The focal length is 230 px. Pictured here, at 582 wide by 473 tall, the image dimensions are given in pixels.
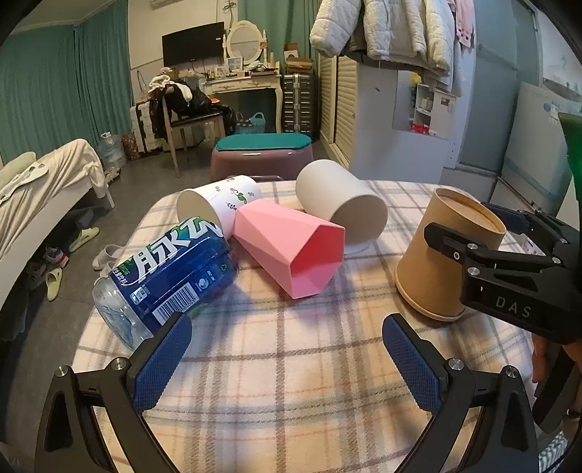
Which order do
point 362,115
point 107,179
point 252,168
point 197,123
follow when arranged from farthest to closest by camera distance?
point 107,179
point 197,123
point 362,115
point 252,168

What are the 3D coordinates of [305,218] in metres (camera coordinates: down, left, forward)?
(-0.014, -0.011, 0.181)

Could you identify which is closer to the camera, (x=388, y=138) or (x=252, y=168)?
(x=252, y=168)

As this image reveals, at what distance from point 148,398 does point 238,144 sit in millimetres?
743

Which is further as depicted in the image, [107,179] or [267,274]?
[107,179]

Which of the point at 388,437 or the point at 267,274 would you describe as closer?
the point at 388,437

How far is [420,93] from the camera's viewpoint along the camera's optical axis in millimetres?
1157

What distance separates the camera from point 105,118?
2173 millimetres

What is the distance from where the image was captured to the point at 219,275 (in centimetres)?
16.8

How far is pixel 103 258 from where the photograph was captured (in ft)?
2.940

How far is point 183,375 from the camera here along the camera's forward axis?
13.8 centimetres

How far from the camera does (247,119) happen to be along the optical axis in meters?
1.831

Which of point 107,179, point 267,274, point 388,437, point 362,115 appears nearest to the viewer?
point 388,437

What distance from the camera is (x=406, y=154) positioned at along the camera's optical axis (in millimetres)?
1142

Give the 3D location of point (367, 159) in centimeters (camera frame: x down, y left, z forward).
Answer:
(-42.2, -41.4, 117.6)

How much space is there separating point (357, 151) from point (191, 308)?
1195 mm

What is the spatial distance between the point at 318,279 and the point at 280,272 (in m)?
0.041

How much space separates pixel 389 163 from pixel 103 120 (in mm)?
3536

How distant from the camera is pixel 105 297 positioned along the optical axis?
116mm

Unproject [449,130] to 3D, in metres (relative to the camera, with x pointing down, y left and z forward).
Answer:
(-0.649, -0.954, 1.062)

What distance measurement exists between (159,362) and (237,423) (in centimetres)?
8.7

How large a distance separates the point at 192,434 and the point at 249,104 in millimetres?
2570

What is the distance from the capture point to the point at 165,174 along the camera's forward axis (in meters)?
1.744
